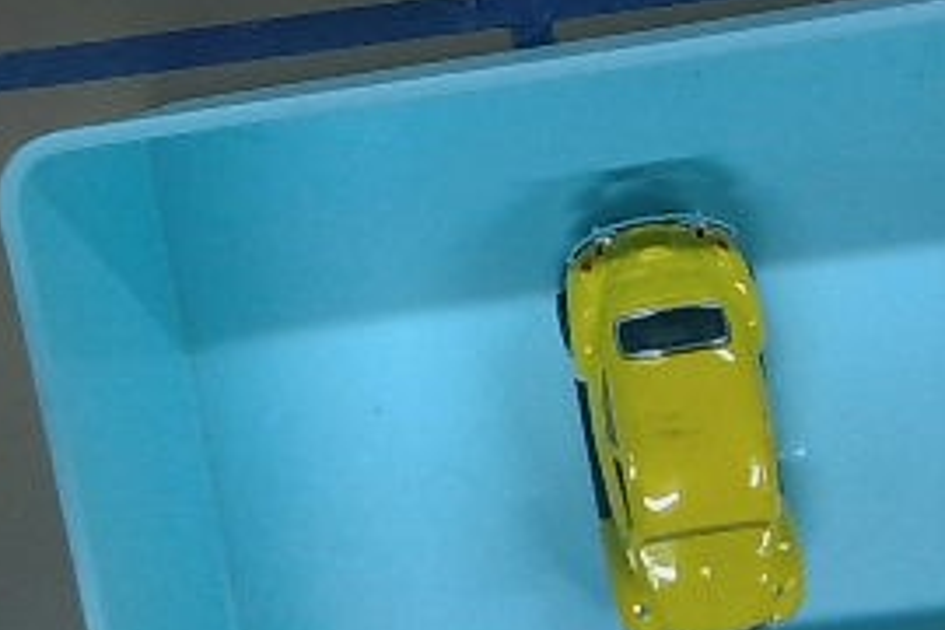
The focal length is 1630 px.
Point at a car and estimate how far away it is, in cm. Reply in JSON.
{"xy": [656, 292], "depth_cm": 38.6}
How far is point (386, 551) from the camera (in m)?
0.436
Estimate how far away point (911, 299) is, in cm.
41.1
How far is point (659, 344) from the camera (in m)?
0.384
